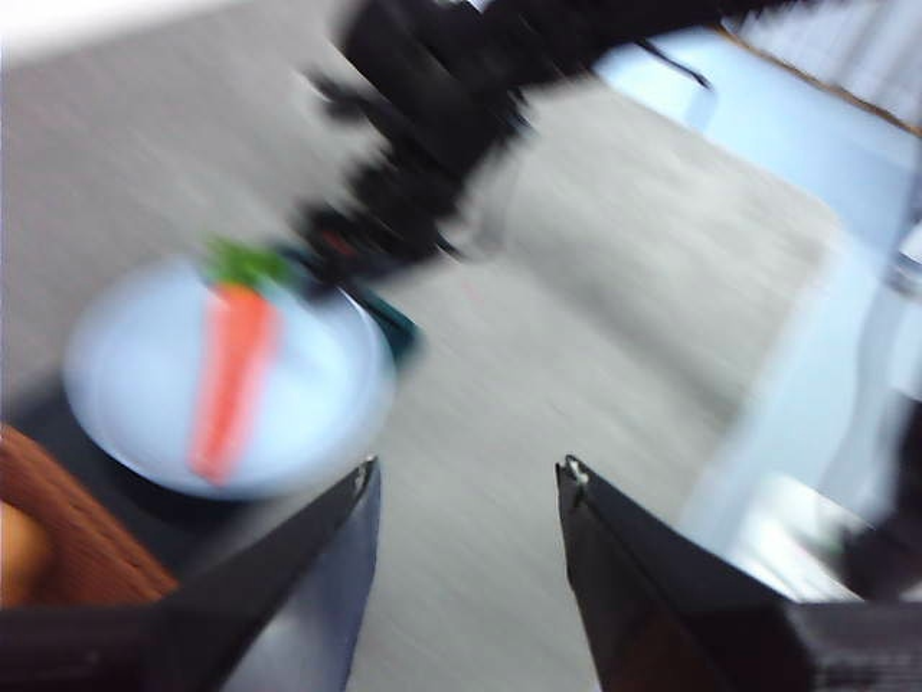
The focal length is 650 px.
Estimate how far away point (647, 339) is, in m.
0.599
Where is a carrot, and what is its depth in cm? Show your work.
Location: (241, 320)
Endpoints: (203, 362), (265, 368)
Size in the image = sqrt((265 - 203)**2 + (368 - 362)**2) = 62 px
Actual size ~ 4.8 cm
Distance = focal length * actual size / size in the image = 650 * 4.8 / 62 = 50.3 cm
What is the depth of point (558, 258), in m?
0.646
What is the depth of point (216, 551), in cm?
39.9
